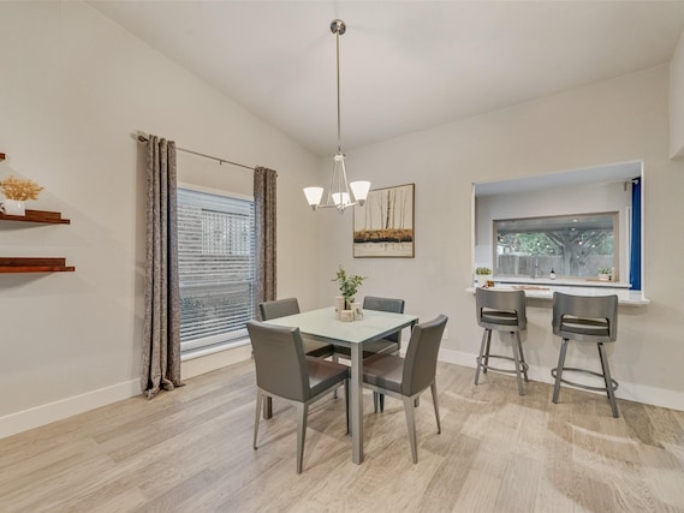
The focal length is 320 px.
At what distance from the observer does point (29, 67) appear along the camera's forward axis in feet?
8.21

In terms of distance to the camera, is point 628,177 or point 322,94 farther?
point 628,177

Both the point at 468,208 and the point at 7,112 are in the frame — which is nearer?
the point at 7,112

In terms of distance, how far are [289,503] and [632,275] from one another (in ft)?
14.5

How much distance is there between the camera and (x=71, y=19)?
2693mm

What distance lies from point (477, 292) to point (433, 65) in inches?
87.4

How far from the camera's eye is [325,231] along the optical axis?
5.11m

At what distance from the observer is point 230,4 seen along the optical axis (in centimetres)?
260

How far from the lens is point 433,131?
3.99 metres

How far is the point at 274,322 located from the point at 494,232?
14.6ft

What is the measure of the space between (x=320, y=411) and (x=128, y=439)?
4.67ft

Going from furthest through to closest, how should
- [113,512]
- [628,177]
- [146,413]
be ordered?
1. [628,177]
2. [146,413]
3. [113,512]

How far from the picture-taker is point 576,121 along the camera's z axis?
3068 mm

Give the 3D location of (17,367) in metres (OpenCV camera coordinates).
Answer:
(-2.46, 0.84, 2.46)

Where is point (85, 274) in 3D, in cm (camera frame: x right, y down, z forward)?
(-221, 16, 279)

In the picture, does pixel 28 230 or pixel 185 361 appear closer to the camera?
pixel 28 230

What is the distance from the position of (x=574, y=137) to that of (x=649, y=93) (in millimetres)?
594

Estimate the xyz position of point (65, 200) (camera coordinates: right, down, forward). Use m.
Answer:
(-2.29, -0.47, 2.68)

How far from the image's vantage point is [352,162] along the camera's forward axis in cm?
474

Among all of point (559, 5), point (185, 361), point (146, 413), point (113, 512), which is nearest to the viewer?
point (113, 512)

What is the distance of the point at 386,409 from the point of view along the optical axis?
2.75 m

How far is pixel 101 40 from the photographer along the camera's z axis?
2857 millimetres

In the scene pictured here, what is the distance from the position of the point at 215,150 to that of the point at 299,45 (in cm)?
152
